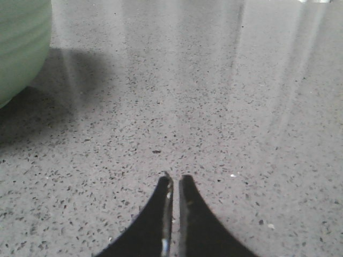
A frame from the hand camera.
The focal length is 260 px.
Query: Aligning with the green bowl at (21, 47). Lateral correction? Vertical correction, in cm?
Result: Left by 10.4 centimetres, up by 5.5 centimetres.
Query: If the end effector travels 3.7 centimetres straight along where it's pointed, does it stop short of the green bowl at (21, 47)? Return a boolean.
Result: True
